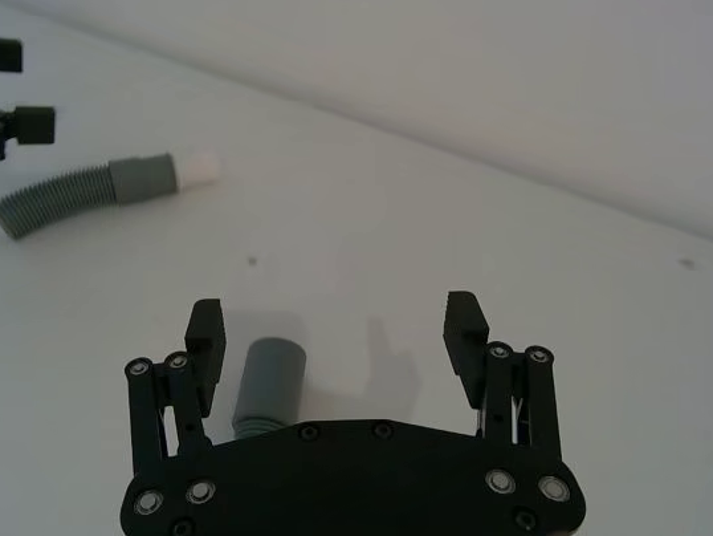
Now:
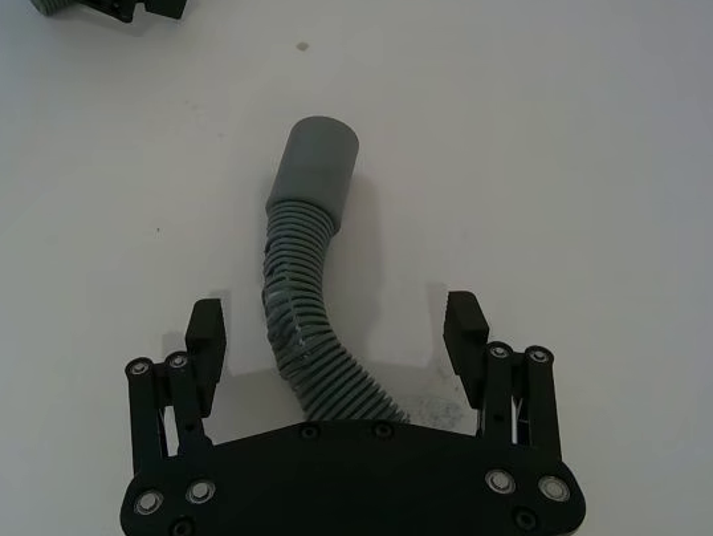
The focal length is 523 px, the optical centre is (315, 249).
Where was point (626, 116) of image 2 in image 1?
[514, 312]
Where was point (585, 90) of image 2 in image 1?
[480, 292]
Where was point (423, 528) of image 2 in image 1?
on the gripper
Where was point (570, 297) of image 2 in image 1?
hidden
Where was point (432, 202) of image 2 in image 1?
[365, 402]
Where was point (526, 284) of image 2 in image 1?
hidden
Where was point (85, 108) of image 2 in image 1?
[52, 330]
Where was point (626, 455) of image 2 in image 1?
out of view
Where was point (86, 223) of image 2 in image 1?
[52, 445]
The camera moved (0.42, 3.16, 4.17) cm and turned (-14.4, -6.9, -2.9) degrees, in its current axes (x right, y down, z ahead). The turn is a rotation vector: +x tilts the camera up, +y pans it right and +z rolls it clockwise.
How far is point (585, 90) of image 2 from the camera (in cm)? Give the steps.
Same point in image 1: (480, 292)
Lens distortion: small
Corrected for the turn = (480, 292) rotated by (14.4, 6.9, 2.9) degrees = (555, 169)
Shift in y = 169 - 90 = 79 px
Pixels from centre = 169 - 249 = -80 px
Depth = (focal length * move down - pixels from centre * move ahead) / shift = (523 * 3.16 - (-80) * 4.17) / 79 = (1652.68 - (-333.6)) / 79 = 1986.28 / 79 = 25.1 cm
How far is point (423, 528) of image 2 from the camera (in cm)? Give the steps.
Same point in image 1: it moves with the camera, so can't triangulate
Depth by eye ~ 9.5 cm
